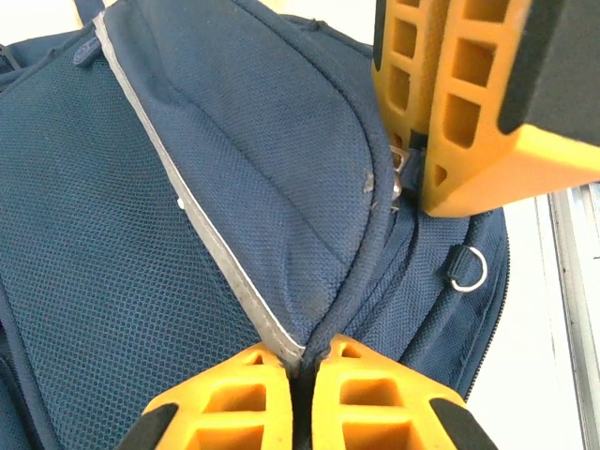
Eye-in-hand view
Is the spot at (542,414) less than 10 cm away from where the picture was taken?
No
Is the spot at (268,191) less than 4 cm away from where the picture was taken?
No
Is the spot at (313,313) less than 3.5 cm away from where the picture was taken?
No
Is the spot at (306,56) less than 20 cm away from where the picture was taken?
Yes
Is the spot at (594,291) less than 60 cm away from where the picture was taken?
Yes
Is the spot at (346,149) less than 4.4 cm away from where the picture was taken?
No
